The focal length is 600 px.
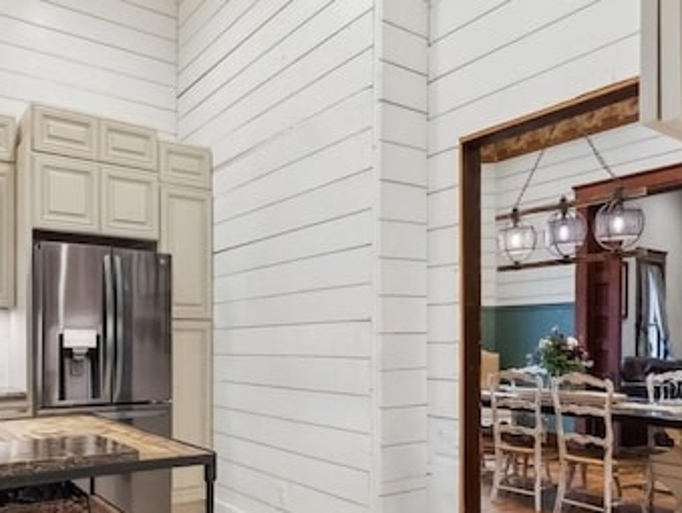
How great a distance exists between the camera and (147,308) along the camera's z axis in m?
3.86

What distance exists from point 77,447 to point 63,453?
85 millimetres

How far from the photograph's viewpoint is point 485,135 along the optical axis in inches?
125

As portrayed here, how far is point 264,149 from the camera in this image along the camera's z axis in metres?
4.04

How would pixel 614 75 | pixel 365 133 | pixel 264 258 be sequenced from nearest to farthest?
pixel 614 75 → pixel 365 133 → pixel 264 258

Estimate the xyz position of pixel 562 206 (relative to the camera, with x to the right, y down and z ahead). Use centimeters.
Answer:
(196, -41, 609)

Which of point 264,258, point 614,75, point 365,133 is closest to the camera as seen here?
point 614,75

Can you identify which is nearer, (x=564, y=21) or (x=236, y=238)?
(x=564, y=21)

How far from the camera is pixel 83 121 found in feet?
12.9

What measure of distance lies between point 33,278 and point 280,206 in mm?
1611

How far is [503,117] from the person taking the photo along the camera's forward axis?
10.1ft

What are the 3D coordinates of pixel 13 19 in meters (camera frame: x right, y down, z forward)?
(-2.43, -1.75, 4.33)

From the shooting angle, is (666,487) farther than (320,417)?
Yes

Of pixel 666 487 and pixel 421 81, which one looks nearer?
pixel 421 81

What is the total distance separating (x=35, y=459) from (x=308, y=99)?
9.01 feet

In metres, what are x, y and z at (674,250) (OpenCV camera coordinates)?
(3.73, 0.01, 7.76)

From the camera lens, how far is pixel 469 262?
10.3ft

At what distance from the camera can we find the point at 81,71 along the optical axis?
4.63 metres

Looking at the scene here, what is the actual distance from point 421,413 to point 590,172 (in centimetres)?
507

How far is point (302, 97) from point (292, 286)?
1.12m

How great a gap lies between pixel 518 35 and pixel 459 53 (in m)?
0.32

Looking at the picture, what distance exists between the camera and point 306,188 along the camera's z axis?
364cm

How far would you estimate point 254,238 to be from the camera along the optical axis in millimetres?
4055
